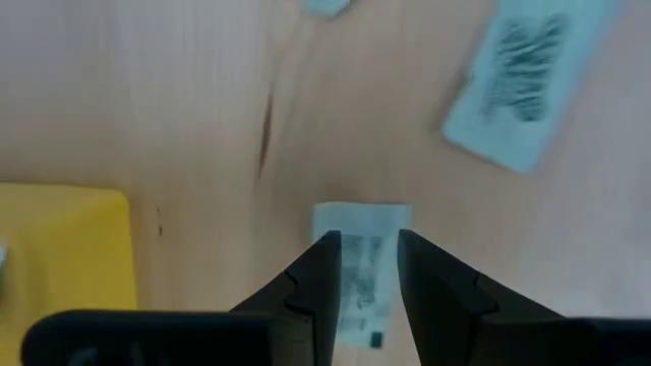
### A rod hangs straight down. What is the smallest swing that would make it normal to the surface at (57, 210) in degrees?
87 degrees.

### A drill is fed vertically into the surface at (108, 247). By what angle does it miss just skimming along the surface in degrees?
2 degrees.

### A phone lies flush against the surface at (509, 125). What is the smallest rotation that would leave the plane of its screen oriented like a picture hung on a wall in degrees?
90 degrees.

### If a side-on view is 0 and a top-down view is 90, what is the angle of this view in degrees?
77 degrees.

